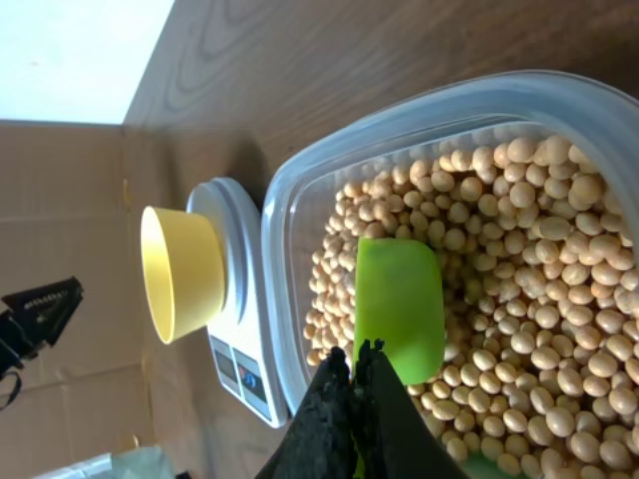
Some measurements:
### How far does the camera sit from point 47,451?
1025 mm

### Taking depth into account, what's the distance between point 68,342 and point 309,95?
1012 mm

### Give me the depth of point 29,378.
1010 mm

